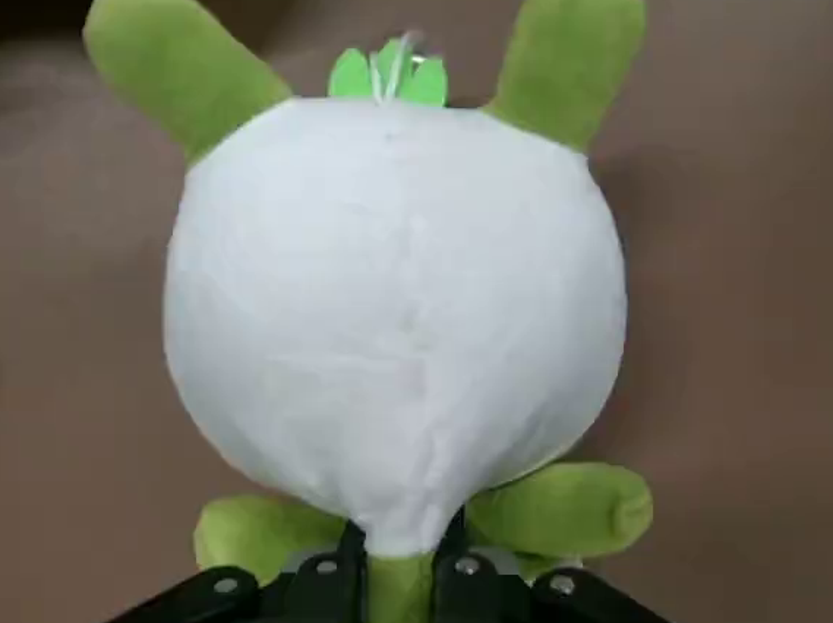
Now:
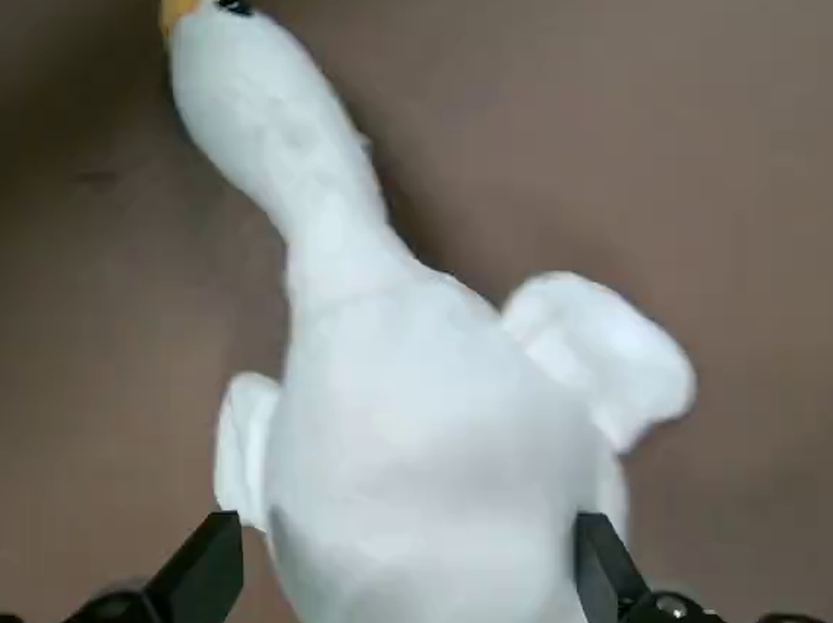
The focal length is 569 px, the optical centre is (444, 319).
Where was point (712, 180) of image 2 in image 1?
[46, 189]
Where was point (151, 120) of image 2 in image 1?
out of view
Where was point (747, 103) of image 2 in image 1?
[99, 123]
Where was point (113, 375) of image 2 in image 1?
out of view
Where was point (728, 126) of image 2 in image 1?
[75, 140]
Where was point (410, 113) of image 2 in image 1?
out of view
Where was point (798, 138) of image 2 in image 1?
[141, 172]
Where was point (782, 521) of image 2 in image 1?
[36, 553]
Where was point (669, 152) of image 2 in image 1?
[9, 149]
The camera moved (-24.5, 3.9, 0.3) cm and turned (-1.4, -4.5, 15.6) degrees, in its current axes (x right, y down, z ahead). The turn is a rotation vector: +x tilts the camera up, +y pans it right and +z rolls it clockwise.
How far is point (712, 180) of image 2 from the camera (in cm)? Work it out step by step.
Match in image 1: (46, 189)
Lens distortion: small
Corrected for the turn = (46, 189) rotated by (1.4, 4.5, -15.6) degrees = (87, 282)
Disparity in x = 87 − 712 = -625 px
Pixels from centre = 87 − 444 = -357 px
Depth = (focal length × move right − pixels from centre × move ahead) / disparity = (569 × (-24.5) − (-357) × 0.3) / (-625) = (-13940.5 − (-107.1)) / (-625) = -13833.4 / (-625) = 22.1 cm
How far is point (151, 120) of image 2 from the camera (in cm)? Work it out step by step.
Match in image 1: out of view, so can't triangulate
Depth by eye ≈ 22.4 cm
